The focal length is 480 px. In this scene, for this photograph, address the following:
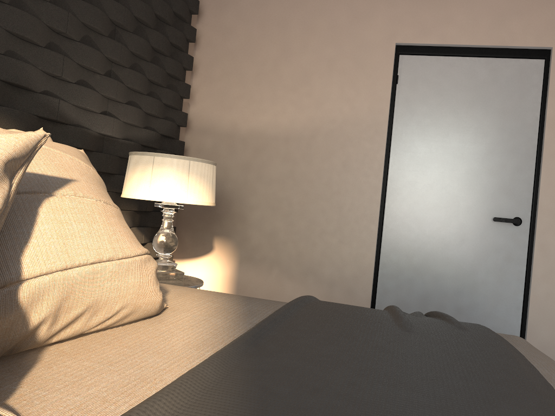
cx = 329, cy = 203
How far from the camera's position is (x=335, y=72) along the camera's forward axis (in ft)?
10.9

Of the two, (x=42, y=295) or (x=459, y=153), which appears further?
(x=459, y=153)

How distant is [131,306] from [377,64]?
2647mm

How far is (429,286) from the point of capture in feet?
10.5

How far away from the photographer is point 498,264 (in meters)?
3.11

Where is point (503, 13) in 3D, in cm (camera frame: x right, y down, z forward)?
(113, -124, 311)

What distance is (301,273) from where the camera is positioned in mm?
3306

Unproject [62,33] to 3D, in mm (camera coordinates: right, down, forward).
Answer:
(-1218, -773, 2174)

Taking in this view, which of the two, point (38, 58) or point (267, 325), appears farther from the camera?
point (38, 58)

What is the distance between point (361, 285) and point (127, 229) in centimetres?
234

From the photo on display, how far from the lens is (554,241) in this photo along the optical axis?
118 inches

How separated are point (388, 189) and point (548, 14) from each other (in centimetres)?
151

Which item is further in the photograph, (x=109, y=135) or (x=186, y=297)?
(x=109, y=135)

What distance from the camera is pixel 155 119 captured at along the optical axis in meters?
3.00

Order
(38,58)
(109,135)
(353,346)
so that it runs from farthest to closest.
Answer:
(109,135)
(38,58)
(353,346)

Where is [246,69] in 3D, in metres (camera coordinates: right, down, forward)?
(-0.60, -0.96, 3.44)

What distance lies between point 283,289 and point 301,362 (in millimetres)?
2517

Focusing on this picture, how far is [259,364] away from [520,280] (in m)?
2.65

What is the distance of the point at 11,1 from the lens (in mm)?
1891

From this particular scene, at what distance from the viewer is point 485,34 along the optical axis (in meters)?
3.13

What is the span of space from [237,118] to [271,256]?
1.02 meters

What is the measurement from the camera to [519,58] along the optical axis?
3.12 m

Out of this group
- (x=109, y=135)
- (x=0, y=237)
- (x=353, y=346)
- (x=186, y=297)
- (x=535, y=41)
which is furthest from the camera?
(x=535, y=41)
